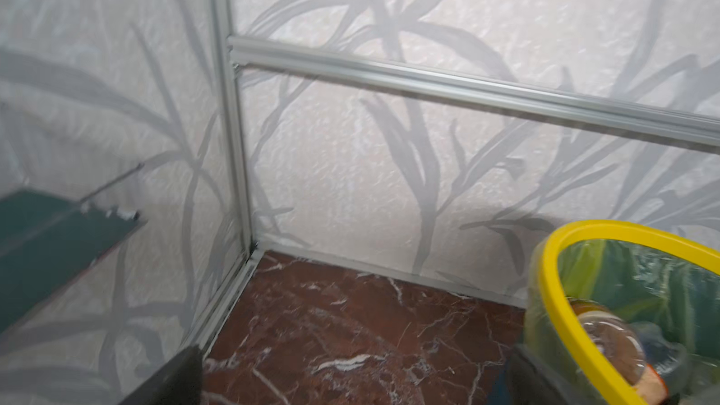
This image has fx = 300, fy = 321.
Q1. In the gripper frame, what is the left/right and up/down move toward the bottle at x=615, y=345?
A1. 21.3 cm right and 12.7 cm down

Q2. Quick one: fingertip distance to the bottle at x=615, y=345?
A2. approx. 26.9 cm

